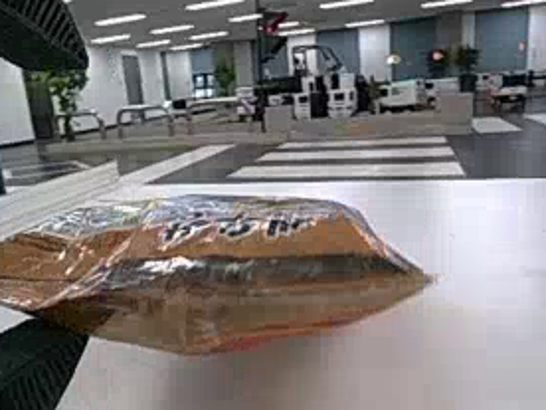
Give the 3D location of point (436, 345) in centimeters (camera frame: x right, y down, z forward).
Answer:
(9.0, 7.8, 24.5)

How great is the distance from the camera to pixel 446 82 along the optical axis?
9388 millimetres

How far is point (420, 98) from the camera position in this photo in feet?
29.583

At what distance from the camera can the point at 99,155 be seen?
277.96 inches

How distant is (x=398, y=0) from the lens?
8569mm

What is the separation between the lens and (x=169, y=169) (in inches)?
201.88

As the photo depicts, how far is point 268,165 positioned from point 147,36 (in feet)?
17.240

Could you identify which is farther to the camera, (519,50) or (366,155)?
(519,50)

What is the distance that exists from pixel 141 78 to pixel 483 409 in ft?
31.227

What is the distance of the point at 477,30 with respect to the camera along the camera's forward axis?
936.1cm

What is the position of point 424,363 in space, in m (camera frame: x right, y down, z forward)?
(0.078, 0.083, 0.231)

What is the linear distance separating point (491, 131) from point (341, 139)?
2037 mm

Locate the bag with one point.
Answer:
(218, 274)

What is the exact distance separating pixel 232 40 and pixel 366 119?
3.532m

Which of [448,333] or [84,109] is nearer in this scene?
[448,333]

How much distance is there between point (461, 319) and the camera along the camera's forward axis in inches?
10.49

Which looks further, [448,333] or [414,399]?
[448,333]

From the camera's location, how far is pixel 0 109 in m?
7.915
